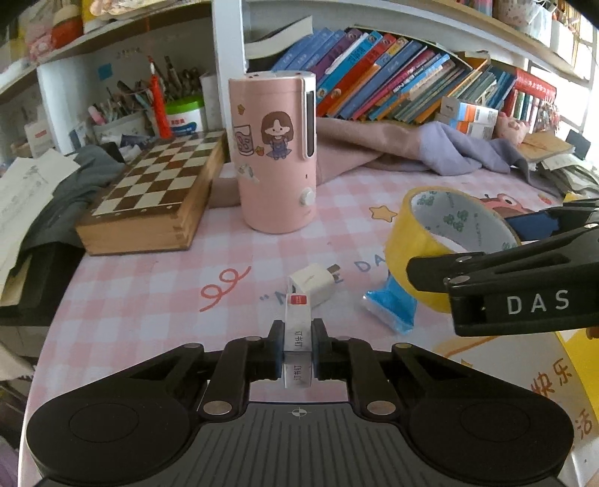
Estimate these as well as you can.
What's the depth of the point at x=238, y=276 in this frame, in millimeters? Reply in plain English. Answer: The point at x=238, y=276 lies at roughly 259 mm from the camera.
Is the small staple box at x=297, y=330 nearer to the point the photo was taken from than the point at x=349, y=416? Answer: no
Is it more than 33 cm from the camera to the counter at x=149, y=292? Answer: no
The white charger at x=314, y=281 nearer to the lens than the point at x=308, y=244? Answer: yes
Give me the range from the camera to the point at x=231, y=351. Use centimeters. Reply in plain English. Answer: The point at x=231, y=351 lies at roughly 8.7 cm from the camera.
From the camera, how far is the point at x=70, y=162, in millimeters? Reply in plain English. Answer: The camera is separated from the point at x=70, y=162 by 293 mm.
